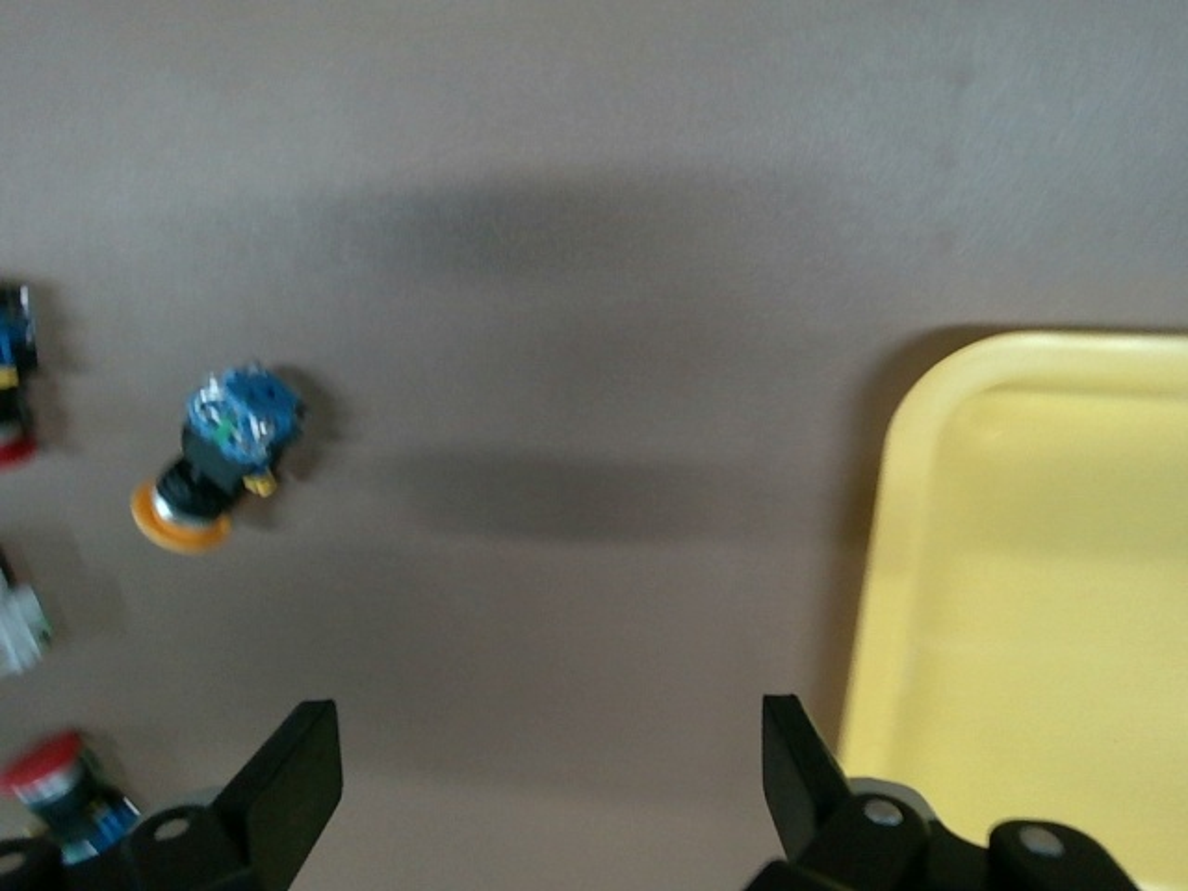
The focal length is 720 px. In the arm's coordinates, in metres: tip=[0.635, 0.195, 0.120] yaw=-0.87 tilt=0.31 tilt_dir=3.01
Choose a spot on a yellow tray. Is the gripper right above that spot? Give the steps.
Yellow tray: at (1021, 676)
Where the gripper would land: (639, 506)
Gap right in the image ≈ 0.144 m
Gap up in the image ≈ -0.059 m
Image right, in the arm's axes = (cos(yaw), sin(yaw)) = (cos(-0.87), sin(-0.87)) = (0.645, -0.764)
Image up, in the arm's axes = (-sin(yaw), cos(yaw)) = (0.764, 0.645)
Move = gap right * image right + gap up * image up = 0.144 * (0.645, -0.764) + (-0.059) * (0.764, 0.645) = (0.048, -0.148) m
New position = tip + move = (0.635, 0.195) + (0.048, -0.148) = (0.683, 0.047) m
Distance to move = sqrt(0.048^2 + (-0.148)^2) = 0.156 m
Lined up (within 0.02 m)? 0.156 >= 0.02, so no
